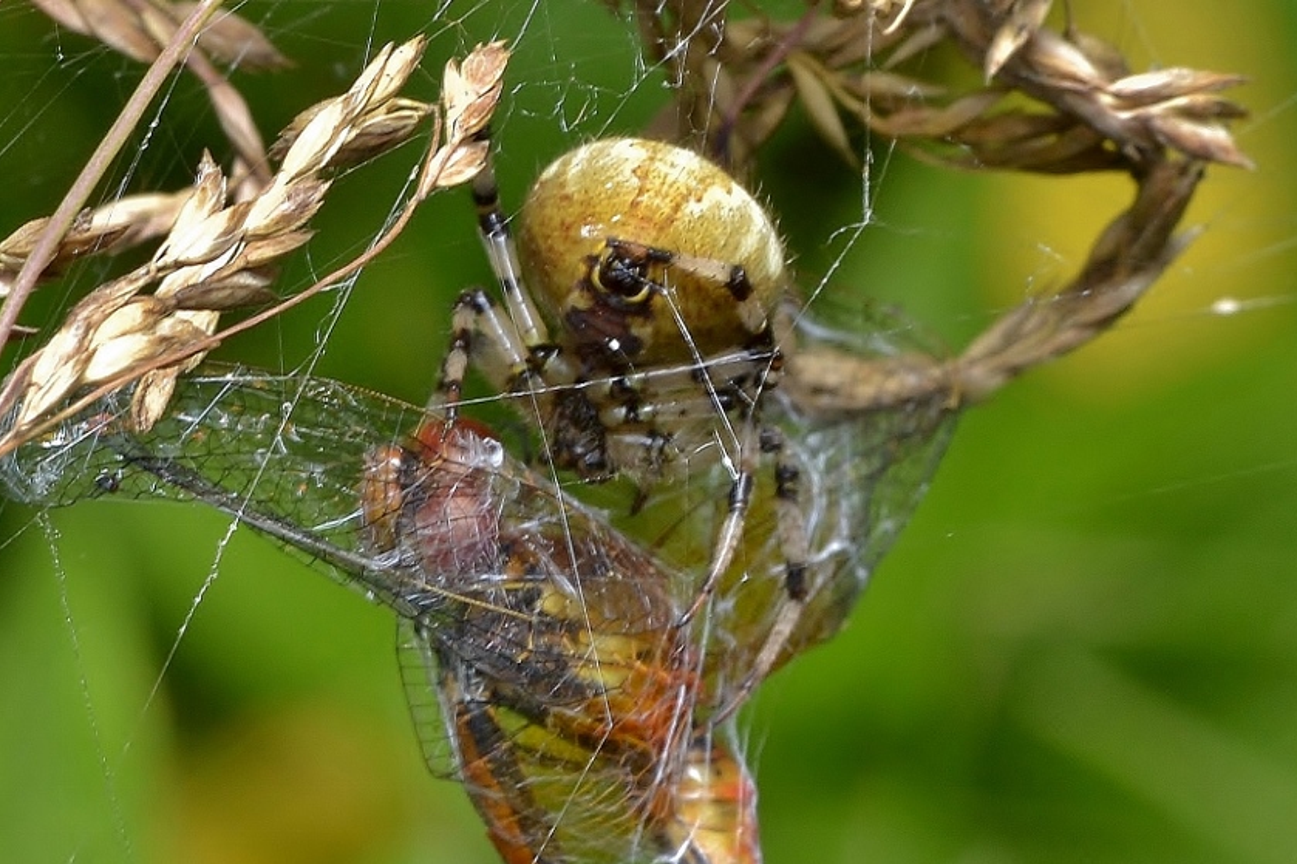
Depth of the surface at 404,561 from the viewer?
roughly 7.7 centimetres
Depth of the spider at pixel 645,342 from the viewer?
roughly 8.7 centimetres
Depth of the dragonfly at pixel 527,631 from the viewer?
roughly 7.8 centimetres
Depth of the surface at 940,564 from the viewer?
roughly 10.9 centimetres
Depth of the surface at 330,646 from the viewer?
roughly 10.8 centimetres
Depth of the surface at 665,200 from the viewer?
roughly 8.3 centimetres
